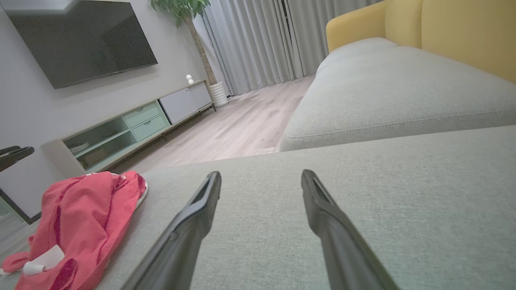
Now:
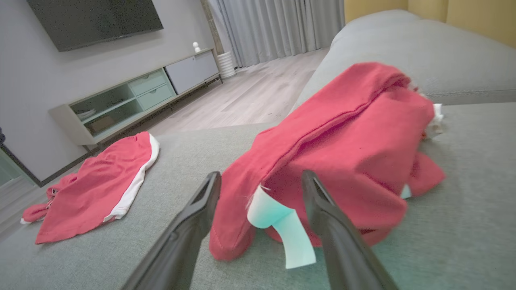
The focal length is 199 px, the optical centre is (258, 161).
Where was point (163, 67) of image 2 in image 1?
[157, 99]
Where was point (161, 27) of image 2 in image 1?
[155, 62]
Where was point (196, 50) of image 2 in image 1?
[190, 81]
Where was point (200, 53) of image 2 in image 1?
[193, 84]
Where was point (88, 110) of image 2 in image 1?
[81, 143]
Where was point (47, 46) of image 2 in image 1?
[43, 84]
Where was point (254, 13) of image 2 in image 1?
[243, 47]
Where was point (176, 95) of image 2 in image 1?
[170, 125]
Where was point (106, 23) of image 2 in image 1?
[101, 61]
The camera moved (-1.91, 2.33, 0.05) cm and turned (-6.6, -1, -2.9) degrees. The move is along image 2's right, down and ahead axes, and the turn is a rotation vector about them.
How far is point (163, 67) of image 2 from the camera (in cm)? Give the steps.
Match in image 1: (157, 99)
Lens distortion: small
Corrected for the turn = (157, 99) rotated by (6.6, 1, 2.9) degrees = (161, 68)
Shift in x = 161 - 163 = -2 px, too small to triangulate
Depth by eye ≈ 210.2 cm
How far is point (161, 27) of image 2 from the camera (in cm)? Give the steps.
Match in image 1: (155, 62)
Lens distortion: small
Corrected for the turn = (155, 62) rotated by (6.6, 1, 2.9) degrees = (158, 27)
Shift in x = 158 - 161 = -3 px, too small to triangulate
Depth by eye ≈ 235.6 cm
